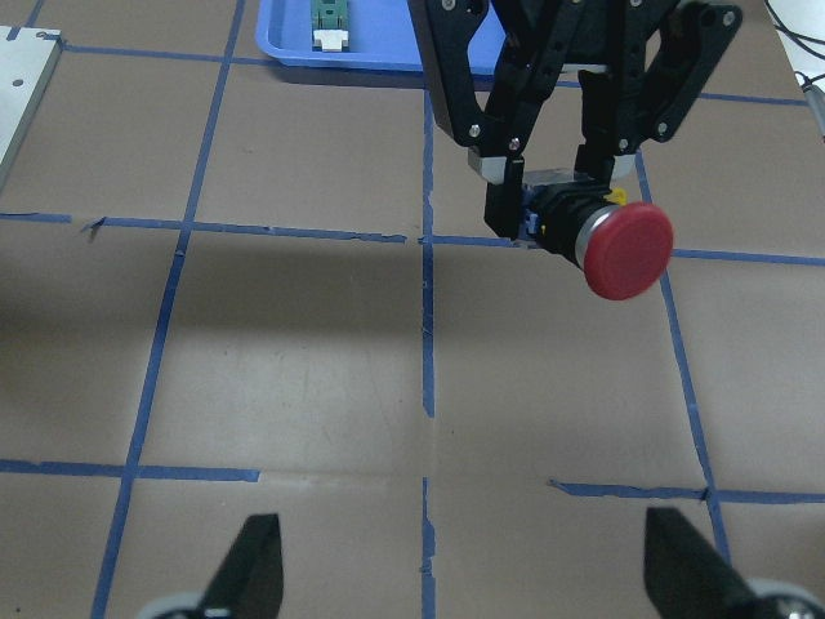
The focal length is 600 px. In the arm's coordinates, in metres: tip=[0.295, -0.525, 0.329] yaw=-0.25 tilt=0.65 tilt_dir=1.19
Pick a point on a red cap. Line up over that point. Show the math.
Red cap: pixel (632, 245)
Where the gripper would land: (396, 617)
Gap right in the picture ≈ 0.093 m
Gap up in the picture ≈ 0.134 m
Picture right, in the arm's axes = (cos(yaw), sin(yaw)) = (cos(-0.25), sin(-0.25)) = (0.969, -0.247)
Picture up, in the arm's axes = (-sin(yaw), cos(yaw)) = (0.247, 0.969)
Move = gap right × picture right + gap up × picture up = 0.093 × (0.969, -0.247) + 0.134 × (0.247, 0.969) = (0.123, 0.107) m
New position = tip + move = (0.295, -0.525) + (0.123, 0.107) = (0.418, -0.418) m
Length of the move = √(0.123² + 0.107²) = 0.163 m
Already lined up (within 0.02 m)? 0.163 ≥ 0.02, so no
